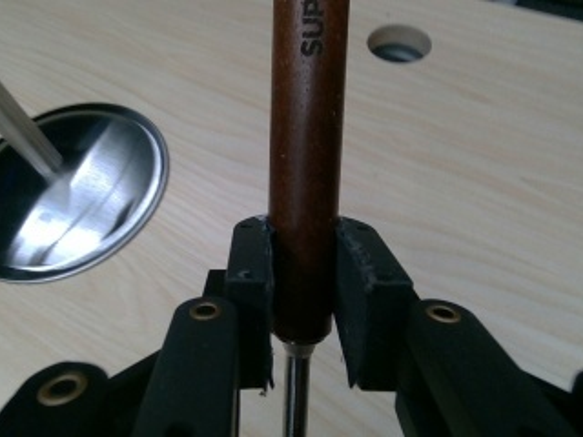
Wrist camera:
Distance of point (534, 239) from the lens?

224 mm

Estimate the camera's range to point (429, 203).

238 mm

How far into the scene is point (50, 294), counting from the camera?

220 mm

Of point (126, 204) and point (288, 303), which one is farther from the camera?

point (126, 204)

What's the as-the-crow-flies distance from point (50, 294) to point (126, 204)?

69 mm

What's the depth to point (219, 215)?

241 mm

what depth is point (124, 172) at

257 mm

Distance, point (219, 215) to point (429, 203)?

125 mm

